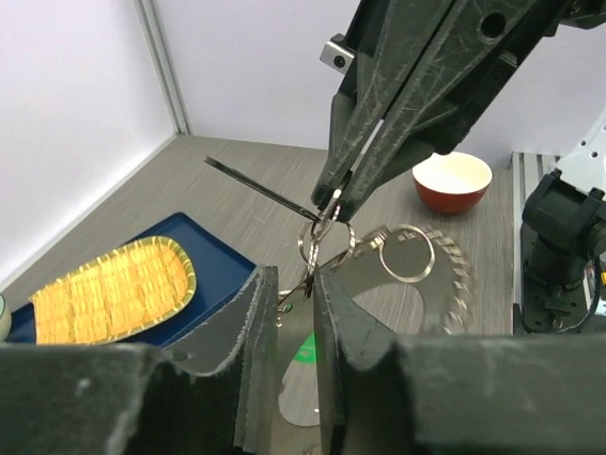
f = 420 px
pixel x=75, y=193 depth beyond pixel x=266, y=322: 67.0 centimeters
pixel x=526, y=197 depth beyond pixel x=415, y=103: 53.9 centimeters
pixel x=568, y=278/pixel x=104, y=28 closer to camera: Pixel x=568, y=278
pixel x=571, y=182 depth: 44.9 centimeters
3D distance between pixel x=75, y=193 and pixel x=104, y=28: 30.9 centimeters
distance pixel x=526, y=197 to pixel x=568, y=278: 20.9 centimeters
